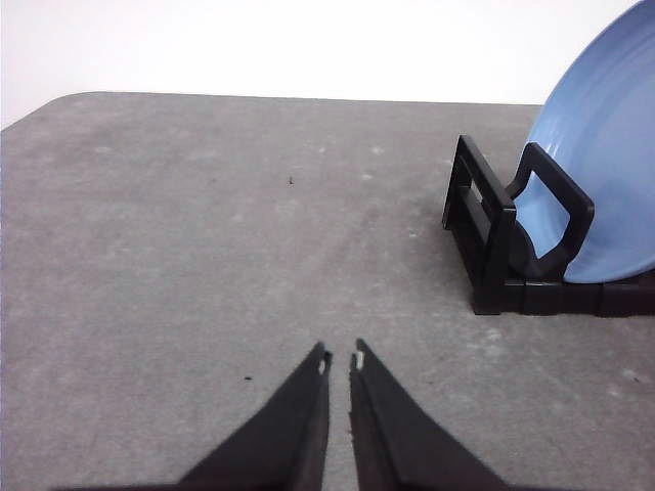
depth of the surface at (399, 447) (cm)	7.7
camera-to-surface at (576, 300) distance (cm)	30.4
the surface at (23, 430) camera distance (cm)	22.5
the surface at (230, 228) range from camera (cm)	38.6
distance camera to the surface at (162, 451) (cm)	21.9
